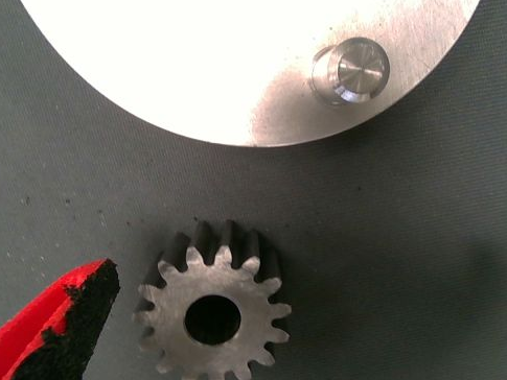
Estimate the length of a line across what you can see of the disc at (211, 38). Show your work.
Real span ≈ 11.4 cm
Edges: (46, 38), (458, 38)
Apparent span = 458 − 46 = 412 px
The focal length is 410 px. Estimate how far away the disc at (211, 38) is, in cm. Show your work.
Depth = focal length × real span / apparent span = 410 × 11.4 / 412 = 11.3 cm
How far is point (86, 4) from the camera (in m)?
0.11
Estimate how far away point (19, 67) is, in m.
0.11
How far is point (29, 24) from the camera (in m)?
0.11
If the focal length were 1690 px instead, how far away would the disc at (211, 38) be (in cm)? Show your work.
Depth = focal length × real span / apparent span = 1690 × 11.4 / 412 = 46.8 cm
